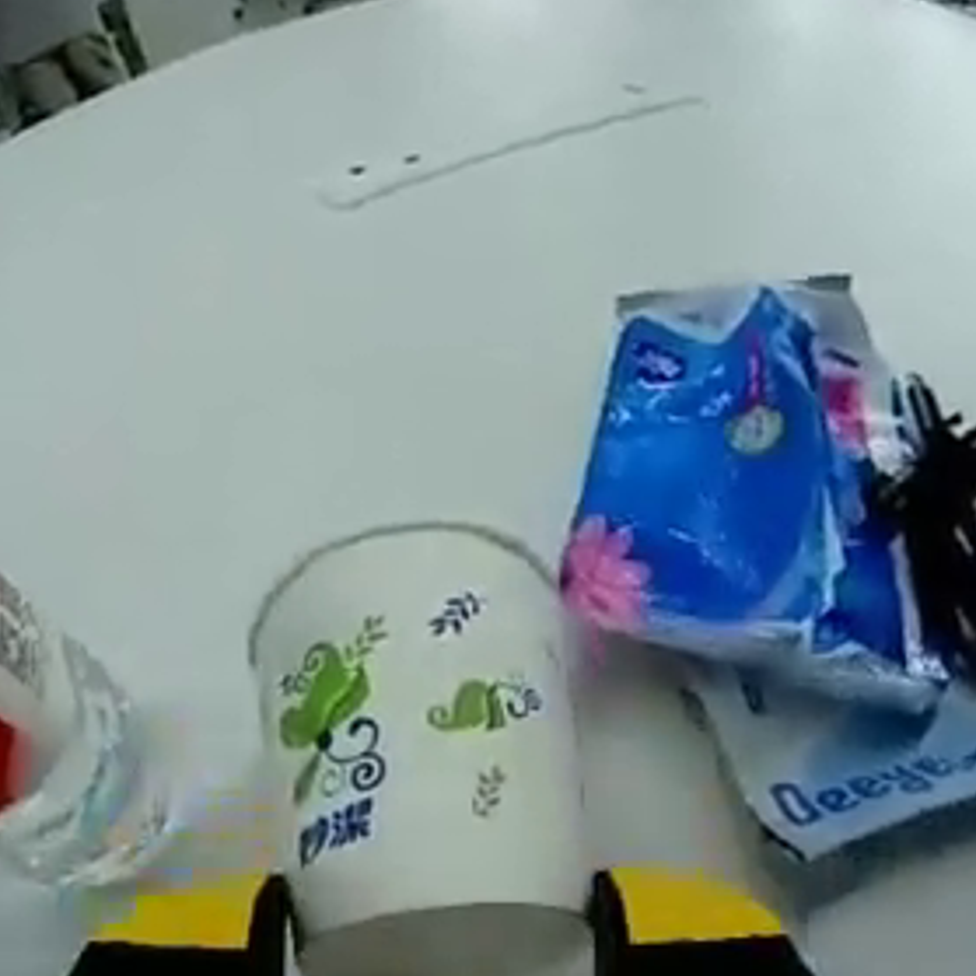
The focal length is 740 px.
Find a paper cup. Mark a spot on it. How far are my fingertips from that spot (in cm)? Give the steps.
Where the fingertips would meet: at (424, 838), depth: about 12.4 cm
Paper cup: at (411, 662), depth: about 12.3 cm
Forward = object depth - fingertip depth = 12.3 - 12.4 = -0.1 cm
Right of the fingertips: about -0.2 cm
Down from the fingertips: about -3.2 cm
Total distance = sqrt(forward^2 + right^2 + down^2) = sqrt((-0.1)^2 + (-0.2)^2 + (-3.2)^2) = 3.2 cm
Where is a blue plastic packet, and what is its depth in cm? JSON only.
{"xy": [732, 543], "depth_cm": 18.4}
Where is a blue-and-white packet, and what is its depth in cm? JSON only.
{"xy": [823, 771], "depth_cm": 15.5}
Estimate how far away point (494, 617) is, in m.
0.129
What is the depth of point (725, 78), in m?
0.469
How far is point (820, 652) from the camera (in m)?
0.154
